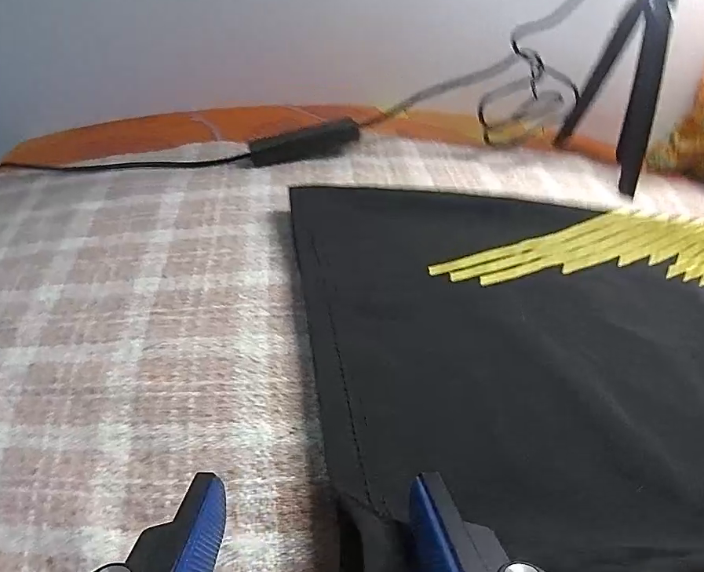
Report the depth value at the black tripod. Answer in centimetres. Somewhere near 29.2 centimetres.
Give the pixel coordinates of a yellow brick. The camera can't see the yellow brick from here.
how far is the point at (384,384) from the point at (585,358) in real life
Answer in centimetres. 8.8 centimetres
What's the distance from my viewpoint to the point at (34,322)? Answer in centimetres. Close to 17.6 centimetres.
